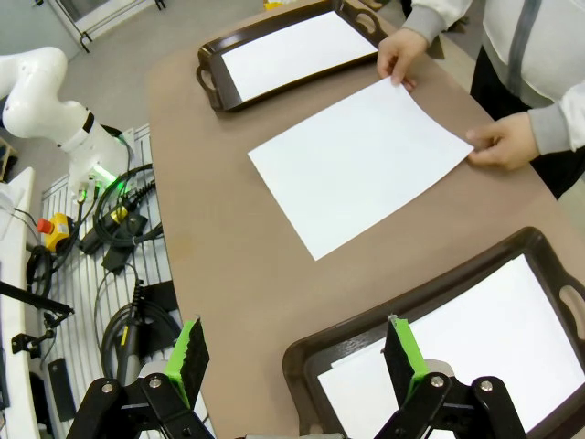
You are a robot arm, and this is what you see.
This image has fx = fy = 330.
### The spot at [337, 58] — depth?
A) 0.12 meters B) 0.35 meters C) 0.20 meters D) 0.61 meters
D)

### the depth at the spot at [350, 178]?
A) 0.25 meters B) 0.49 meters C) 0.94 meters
B)

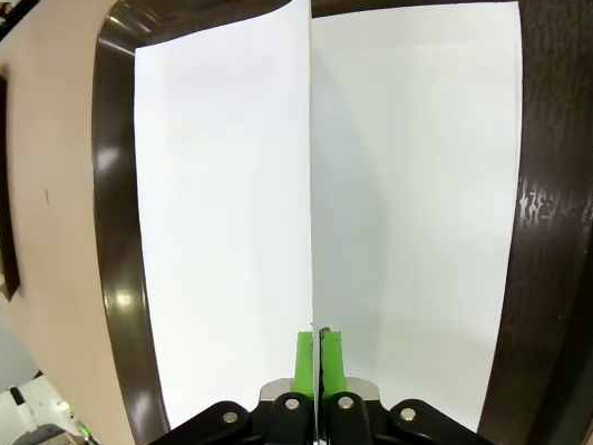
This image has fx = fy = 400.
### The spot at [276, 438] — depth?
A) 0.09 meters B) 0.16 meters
A)

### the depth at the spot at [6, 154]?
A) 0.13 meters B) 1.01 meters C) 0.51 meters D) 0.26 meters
C)

